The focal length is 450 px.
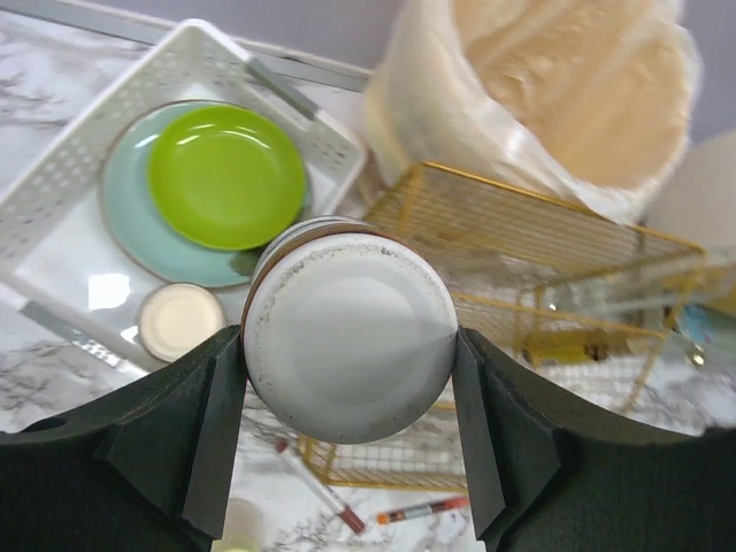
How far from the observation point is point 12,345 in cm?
39.4

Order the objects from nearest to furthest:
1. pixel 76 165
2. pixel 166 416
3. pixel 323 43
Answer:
1. pixel 166 416
2. pixel 76 165
3. pixel 323 43

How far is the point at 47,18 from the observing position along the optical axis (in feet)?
1.498

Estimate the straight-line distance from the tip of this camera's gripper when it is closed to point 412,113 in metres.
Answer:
0.237

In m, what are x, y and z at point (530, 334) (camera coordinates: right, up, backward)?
(0.194, -0.064, -0.550)

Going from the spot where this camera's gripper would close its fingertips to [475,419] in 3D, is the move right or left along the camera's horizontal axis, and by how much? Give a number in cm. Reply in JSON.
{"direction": "right", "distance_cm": 3.3}

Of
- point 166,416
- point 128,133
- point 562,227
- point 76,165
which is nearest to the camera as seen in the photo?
point 166,416

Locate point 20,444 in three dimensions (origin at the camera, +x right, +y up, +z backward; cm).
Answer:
(-3.9, -1.8, -5.0)

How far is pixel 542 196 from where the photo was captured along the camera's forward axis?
31.1 centimetres

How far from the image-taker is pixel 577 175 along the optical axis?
0.463 meters

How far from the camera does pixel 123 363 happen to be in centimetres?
34.7

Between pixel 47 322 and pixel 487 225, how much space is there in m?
0.352

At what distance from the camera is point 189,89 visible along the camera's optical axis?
1.567ft

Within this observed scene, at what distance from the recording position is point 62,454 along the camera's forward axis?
0.183 feet

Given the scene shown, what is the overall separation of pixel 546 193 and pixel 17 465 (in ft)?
1.040

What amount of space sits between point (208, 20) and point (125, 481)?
55.5 cm

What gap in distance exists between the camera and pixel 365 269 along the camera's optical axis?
12.6 centimetres

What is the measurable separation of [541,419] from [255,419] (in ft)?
1.372

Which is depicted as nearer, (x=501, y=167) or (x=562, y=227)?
(x=501, y=167)

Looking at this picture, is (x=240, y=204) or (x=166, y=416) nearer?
(x=166, y=416)

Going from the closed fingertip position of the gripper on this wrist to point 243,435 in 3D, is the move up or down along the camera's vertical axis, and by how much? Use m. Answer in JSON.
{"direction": "down", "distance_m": 0.133}

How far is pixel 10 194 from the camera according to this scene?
342 mm

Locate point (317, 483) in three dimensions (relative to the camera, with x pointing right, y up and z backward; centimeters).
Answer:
(-5.4, -20.2, -44.8)

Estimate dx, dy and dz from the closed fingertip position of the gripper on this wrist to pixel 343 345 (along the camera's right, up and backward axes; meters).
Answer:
(-0.001, 0.000, 0.019)

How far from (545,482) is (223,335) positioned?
0.097 m

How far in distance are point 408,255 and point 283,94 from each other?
1.193ft

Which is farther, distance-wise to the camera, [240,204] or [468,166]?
[240,204]
